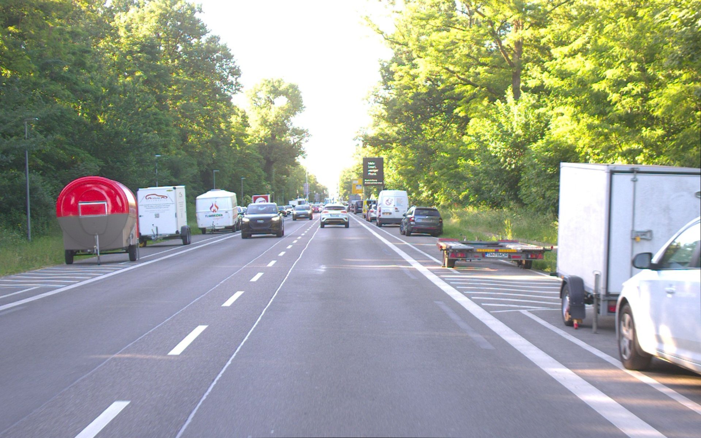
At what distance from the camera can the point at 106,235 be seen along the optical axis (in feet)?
116

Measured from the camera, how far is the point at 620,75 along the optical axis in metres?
38.8

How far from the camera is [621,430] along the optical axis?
864 cm

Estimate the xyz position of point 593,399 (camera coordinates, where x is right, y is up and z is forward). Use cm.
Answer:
(195, -147, 999)

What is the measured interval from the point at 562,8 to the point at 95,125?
2779 centimetres

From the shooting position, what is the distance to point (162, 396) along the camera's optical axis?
9861mm

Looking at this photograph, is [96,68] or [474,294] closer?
[474,294]

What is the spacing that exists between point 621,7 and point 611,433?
1473 inches

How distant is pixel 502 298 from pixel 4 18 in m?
34.3

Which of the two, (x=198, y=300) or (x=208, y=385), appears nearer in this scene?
(x=208, y=385)

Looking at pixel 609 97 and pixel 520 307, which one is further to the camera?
pixel 609 97

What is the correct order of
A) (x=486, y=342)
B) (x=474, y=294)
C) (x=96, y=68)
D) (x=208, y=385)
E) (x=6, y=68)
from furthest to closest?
(x=96, y=68) > (x=6, y=68) > (x=474, y=294) > (x=486, y=342) > (x=208, y=385)

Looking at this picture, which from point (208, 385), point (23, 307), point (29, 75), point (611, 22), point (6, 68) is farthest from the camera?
point (6, 68)

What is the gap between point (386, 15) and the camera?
233ft

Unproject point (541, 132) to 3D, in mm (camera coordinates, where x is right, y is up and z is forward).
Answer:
(10090, 4263, 65322)

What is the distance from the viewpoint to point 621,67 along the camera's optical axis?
40.0 meters

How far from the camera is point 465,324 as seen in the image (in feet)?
52.2

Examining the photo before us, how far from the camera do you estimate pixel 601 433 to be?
8.52 m

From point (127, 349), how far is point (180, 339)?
36.2 inches

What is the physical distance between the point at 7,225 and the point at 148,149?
80.3 ft

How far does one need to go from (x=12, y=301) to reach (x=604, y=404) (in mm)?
14000

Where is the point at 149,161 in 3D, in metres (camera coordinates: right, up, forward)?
(-11.68, 3.10, 73.41)

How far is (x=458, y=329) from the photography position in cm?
1539
